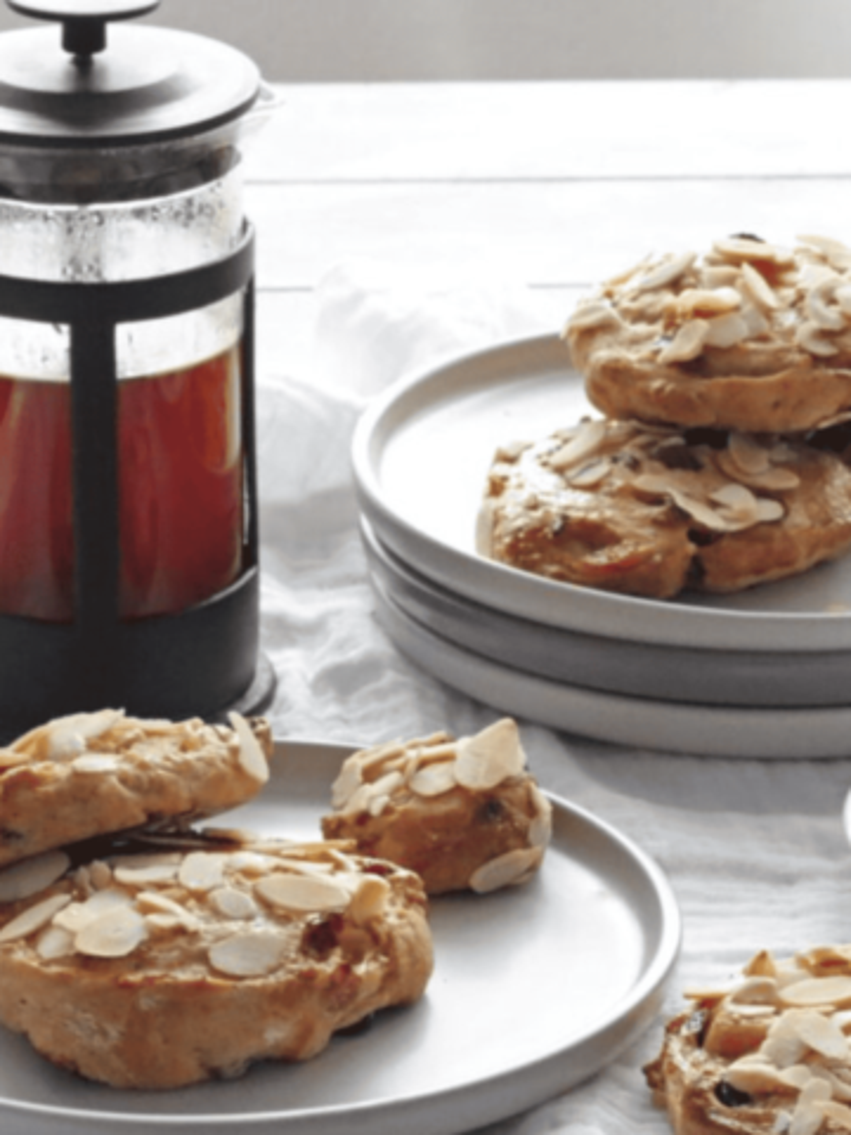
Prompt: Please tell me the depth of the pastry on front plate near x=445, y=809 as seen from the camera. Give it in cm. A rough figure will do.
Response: 87 centimeters

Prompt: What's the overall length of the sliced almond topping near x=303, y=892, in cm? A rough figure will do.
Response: 2 centimeters

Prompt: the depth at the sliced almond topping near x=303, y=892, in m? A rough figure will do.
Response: 0.80 meters

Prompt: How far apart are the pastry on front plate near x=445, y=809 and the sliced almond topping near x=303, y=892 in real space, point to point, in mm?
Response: 76 millimeters

